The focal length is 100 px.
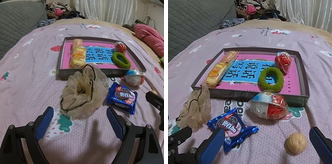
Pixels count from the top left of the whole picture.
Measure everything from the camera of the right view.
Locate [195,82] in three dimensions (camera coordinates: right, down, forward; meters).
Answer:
(-0.162, -0.005, 0.273)

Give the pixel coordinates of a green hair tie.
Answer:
[271, 78]

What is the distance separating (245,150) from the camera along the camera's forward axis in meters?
0.139

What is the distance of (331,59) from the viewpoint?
0.354m

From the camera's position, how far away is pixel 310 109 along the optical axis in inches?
7.21

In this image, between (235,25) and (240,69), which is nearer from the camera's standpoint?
(240,69)

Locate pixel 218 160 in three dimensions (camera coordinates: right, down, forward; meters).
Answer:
(-0.060, 0.125, 0.128)

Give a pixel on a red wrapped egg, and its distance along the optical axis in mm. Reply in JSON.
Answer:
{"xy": [284, 61], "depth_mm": 269}

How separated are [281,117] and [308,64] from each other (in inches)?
9.66

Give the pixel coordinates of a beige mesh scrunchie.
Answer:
(197, 110)

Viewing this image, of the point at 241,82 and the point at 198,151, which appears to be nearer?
the point at 198,151

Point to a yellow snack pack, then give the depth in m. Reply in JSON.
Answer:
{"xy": [219, 70], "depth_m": 0.283}

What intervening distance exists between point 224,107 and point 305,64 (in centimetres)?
30.0

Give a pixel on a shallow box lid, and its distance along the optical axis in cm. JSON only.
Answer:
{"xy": [303, 75], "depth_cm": 24.9}

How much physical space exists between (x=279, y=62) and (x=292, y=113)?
14.7 centimetres

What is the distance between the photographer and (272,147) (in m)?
0.138

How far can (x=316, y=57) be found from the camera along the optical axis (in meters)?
0.360

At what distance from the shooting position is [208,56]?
43.9cm

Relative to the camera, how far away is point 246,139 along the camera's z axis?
0.511 ft

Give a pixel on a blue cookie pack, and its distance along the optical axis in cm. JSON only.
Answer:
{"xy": [232, 127], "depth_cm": 15.9}

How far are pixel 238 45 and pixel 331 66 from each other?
1.367 feet

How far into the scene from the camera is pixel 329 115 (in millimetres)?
165

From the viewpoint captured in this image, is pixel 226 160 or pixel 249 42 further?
pixel 249 42
